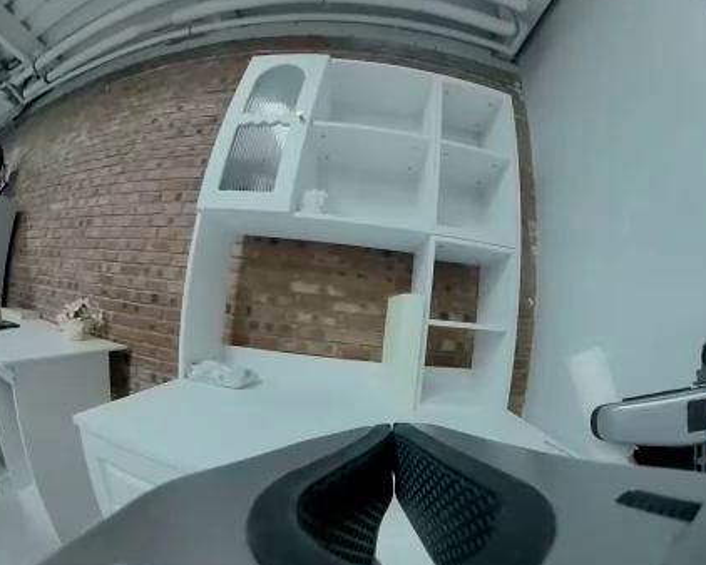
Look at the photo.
* **camera depth of the spot at (405, 398):** 25in.
* **the spot at (305, 403) camera depth:** 24in.
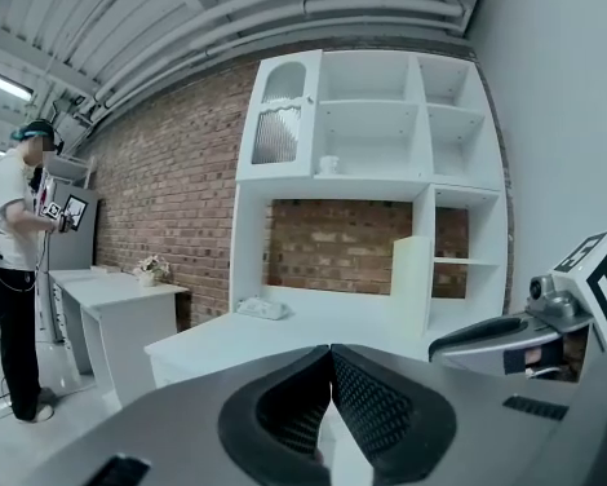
* **camera depth of the spot at (364, 330):** 23in.
* **the spot at (253, 251) camera depth:** 34in.
